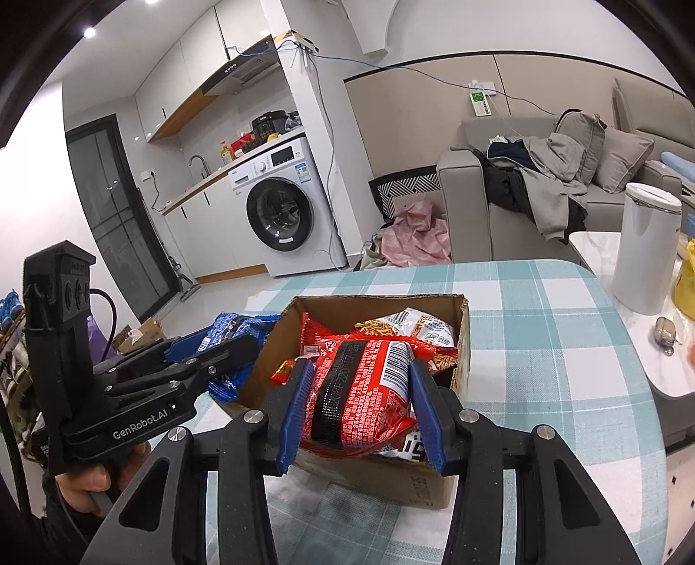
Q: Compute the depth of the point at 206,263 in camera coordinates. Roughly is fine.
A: 2.2 m
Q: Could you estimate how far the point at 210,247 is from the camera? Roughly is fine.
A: 2.0 m
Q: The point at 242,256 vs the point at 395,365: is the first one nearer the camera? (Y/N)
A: N
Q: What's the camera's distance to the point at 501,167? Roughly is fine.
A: 1.0 m
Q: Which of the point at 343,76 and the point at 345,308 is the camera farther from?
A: The point at 343,76
